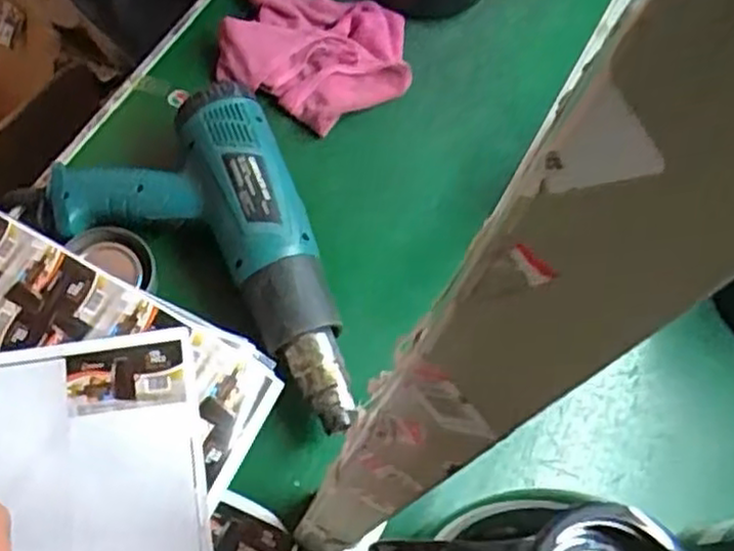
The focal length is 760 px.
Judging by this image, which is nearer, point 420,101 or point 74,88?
point 420,101

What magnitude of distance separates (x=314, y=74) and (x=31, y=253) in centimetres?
28.8

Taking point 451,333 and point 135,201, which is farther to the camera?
point 135,201

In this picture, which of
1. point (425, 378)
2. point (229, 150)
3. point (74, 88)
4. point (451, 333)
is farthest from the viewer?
point (74, 88)

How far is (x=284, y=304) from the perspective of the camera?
0.562 meters

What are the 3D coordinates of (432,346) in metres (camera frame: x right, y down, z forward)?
(0.014, 0.016, 0.172)

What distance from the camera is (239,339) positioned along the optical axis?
0.516m

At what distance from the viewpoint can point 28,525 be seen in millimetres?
459

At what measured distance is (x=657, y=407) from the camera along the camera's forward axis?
2.020 feet

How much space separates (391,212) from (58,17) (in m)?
0.662

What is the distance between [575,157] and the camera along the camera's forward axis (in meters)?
0.105

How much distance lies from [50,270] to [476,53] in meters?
0.439

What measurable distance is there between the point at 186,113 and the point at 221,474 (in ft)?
0.931

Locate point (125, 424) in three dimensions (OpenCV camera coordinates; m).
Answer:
(-0.159, 0.098, 0.482)

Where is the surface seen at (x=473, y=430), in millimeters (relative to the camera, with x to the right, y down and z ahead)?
(26, 39, 197)

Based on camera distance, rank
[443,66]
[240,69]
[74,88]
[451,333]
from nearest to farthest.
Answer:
1. [451,333]
2. [240,69]
3. [443,66]
4. [74,88]

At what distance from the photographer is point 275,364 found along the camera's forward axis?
527 mm

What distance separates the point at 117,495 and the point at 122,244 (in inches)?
7.64

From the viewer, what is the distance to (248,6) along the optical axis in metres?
0.701

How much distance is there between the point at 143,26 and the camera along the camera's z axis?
1023mm

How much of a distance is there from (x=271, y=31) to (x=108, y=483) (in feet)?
1.367

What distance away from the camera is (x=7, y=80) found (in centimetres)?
116.6

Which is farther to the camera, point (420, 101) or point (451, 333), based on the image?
point (420, 101)
